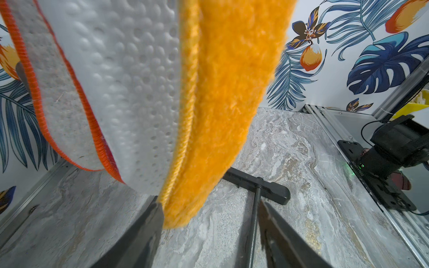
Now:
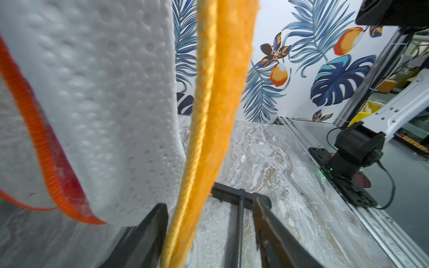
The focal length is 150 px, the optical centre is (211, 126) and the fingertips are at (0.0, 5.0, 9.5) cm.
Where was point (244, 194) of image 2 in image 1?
[262, 183]
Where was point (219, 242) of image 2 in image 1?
[234, 225]
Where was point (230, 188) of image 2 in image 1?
[247, 175]
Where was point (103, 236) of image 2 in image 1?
[131, 206]
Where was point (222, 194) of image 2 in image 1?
[239, 180]
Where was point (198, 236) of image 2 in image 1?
[215, 216]
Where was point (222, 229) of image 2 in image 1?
[238, 213]
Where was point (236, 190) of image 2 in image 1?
[253, 178]
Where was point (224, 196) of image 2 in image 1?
[241, 183]
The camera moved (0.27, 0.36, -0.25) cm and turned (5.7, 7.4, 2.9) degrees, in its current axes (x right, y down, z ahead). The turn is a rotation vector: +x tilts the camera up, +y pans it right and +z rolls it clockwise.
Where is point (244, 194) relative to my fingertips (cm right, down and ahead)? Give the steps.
In image 1: (262, 183)
Lens distortion: small
With the camera's turn undone = (262, 183) rotated by (-5.7, -7.4, -2.9) degrees = (246, 196)
Shift in x = 246 - 244 = 2 px, too small to triangulate
Estimated depth: about 33.3 cm
Right of the camera: about 7.3 cm
Down from the camera: about 14.1 cm
From the fingertips = (right, down, depth) - fingertips = (7.3, 14.1, 33.3) - (0.0, 5.0, 9.5) = (7.3, 9.1, 23.8) cm
If I closed now, would that point be between the fingertips? no
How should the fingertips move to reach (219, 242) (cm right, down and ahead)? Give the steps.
In image 1: (234, 225)
Lens distortion: small
With the camera's turn undone = (234, 225) rotated by (-5.7, -7.4, -2.9) degrees = (221, 245)
Shift in y = 245 - 242 = 3 px, too small to triangulate
Estimated depth: about 27.3 cm
Right of the camera: about 1.5 cm
Down from the camera: about 19.8 cm
From the fingertips = (right, down, depth) - fingertips = (1.5, 19.8, 27.3) - (0.0, 5.0, 9.5) = (1.5, 14.8, 17.8) cm
If I closed now, would that point be between the fingertips? no
